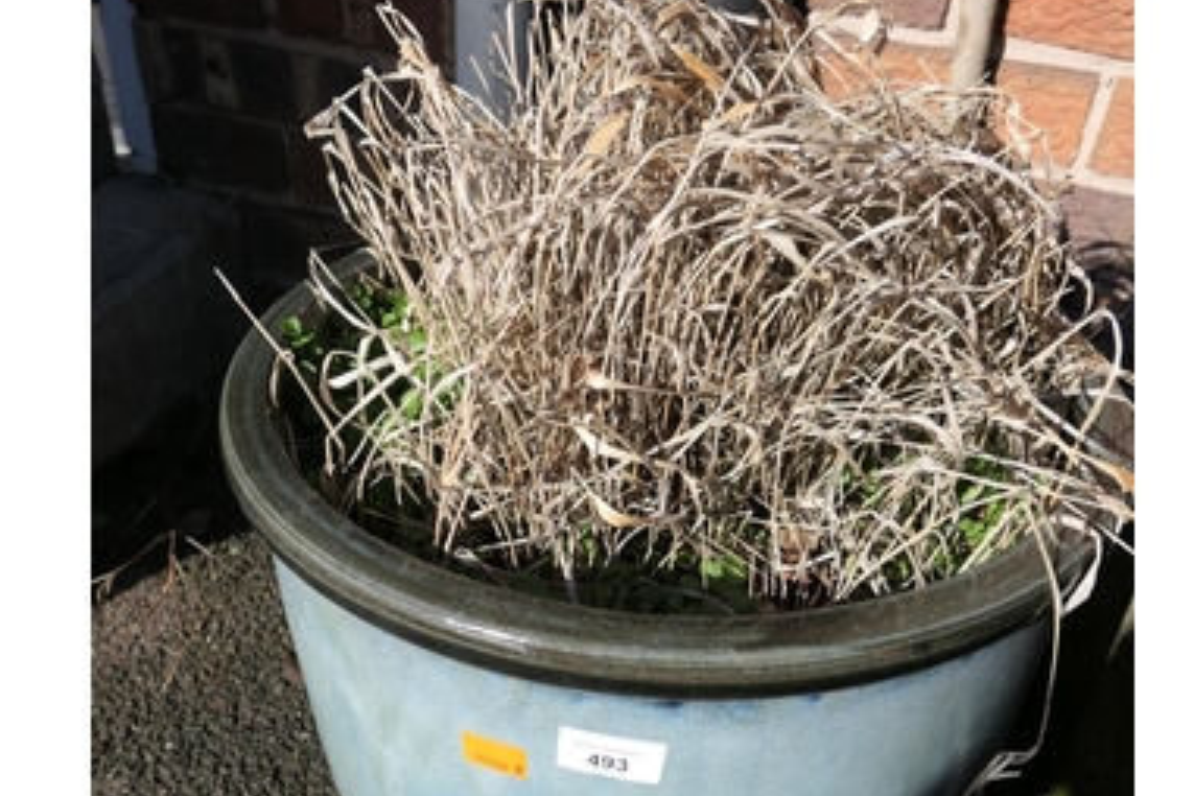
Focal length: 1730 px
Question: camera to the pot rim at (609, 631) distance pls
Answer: about 79 cm

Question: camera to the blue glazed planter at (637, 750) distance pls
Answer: about 83 cm

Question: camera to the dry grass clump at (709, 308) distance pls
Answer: about 83 cm

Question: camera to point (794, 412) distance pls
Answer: about 84 cm

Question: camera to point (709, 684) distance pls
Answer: about 79 cm

